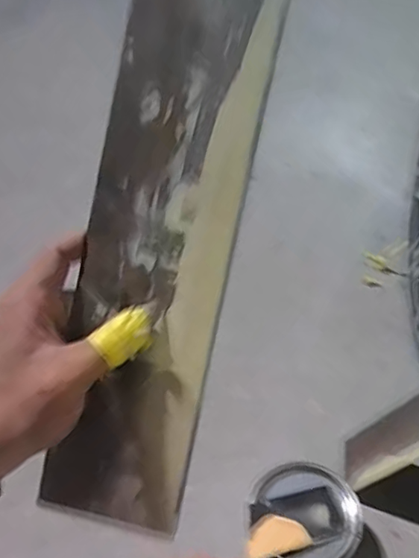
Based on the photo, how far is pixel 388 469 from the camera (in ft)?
2.34

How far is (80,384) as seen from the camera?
28.8 cm

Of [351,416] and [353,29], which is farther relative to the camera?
[353,29]

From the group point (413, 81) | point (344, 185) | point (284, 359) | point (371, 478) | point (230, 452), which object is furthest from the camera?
point (413, 81)

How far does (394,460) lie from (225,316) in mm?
354

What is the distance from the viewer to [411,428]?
0.70 metres

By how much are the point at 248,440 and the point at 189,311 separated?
0.60 meters

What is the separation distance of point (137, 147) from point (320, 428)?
696mm

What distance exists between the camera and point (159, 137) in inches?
12.75

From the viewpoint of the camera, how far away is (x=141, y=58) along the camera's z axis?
330 millimetres

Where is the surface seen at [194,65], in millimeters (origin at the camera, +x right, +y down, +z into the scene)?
(-8, -120, 320)

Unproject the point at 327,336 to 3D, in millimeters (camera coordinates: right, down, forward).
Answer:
(215, 105, 964)

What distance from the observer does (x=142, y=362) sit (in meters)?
0.32

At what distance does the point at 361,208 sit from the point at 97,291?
1072mm

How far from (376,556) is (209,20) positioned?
0.73 meters

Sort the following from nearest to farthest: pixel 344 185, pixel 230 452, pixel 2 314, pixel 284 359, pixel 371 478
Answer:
pixel 2 314, pixel 371 478, pixel 230 452, pixel 284 359, pixel 344 185

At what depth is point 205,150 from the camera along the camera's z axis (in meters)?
0.32

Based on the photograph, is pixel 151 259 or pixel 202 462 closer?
pixel 151 259

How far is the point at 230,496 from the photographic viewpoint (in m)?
0.79

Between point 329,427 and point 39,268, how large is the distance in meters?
0.70

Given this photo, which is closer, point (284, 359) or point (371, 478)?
point (371, 478)

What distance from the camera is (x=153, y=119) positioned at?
32.5cm

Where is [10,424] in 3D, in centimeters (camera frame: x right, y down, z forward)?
(-10.7, 7.8, 28.6)
